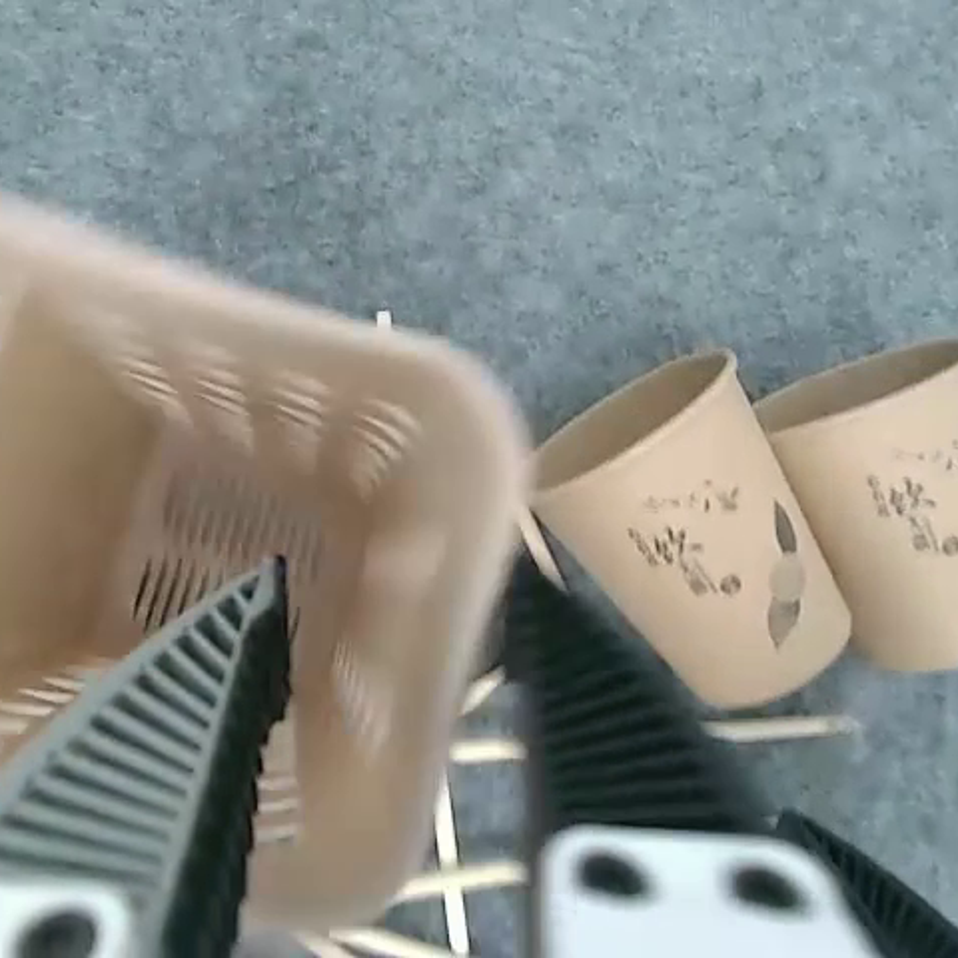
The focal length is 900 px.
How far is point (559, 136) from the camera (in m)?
0.321
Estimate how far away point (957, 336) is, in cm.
33.6
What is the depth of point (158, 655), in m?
0.108
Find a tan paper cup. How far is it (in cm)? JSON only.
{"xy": [661, 487], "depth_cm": 22.6}
